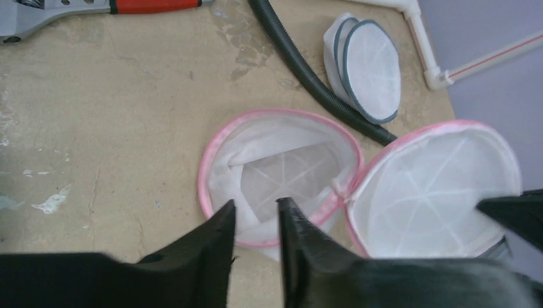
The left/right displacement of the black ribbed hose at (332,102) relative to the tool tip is ten centimetres right.
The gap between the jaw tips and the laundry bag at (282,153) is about twenty-three centimetres.
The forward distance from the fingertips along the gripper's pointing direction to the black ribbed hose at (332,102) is twenty-six centimetres.
